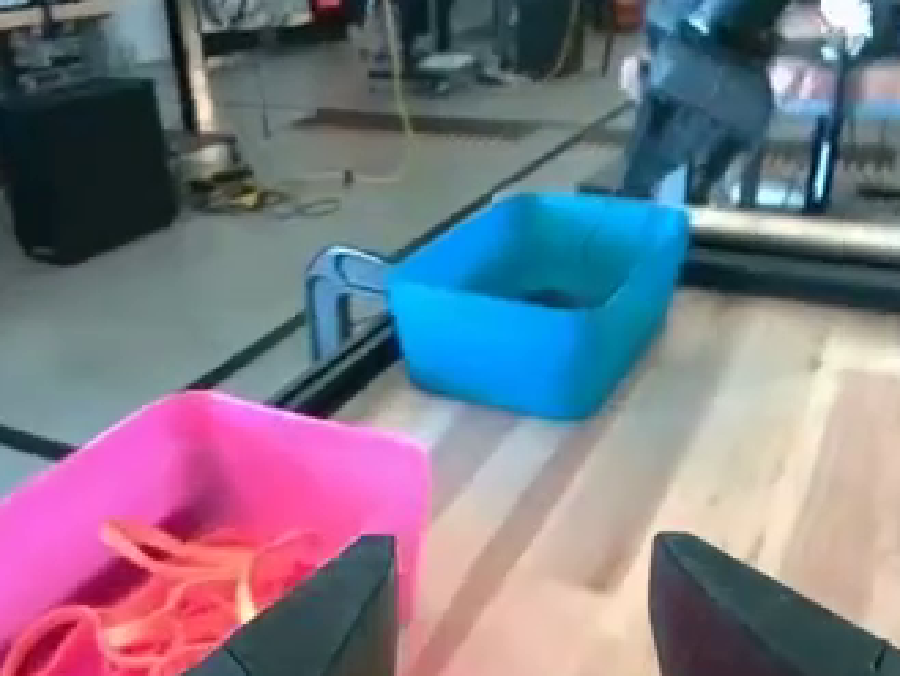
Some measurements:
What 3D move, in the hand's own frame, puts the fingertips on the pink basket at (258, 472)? You'd move 9.2 centimetres left, 8.8 centimetres down and 23.9 centimetres forward.
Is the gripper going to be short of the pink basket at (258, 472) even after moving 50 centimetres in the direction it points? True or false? false
